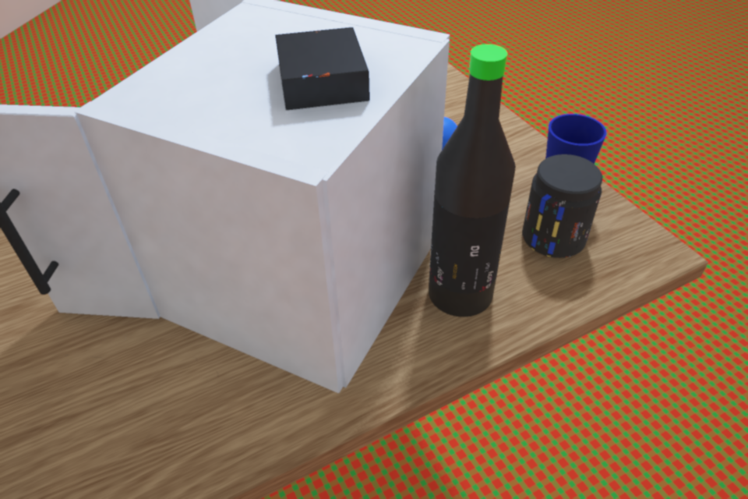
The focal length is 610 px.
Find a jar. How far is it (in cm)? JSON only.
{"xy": [562, 205], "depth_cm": 69.8}
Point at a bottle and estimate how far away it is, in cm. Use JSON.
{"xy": [472, 195], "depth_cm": 57.2}
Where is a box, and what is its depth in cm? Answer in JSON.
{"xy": [322, 68], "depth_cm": 50.4}
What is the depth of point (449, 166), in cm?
57.3
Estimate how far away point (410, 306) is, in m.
0.710
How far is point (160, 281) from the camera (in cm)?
64.8
